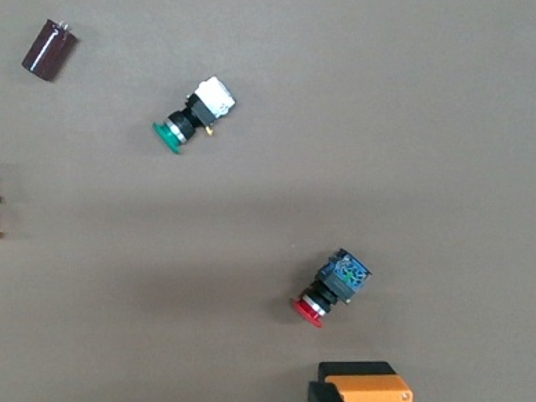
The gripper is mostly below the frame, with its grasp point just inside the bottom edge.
To get the tool pointing straight at the dark red capacitor, which way do I go and by how much in meters? Answer: 0.121m to the left, then 0.152m up
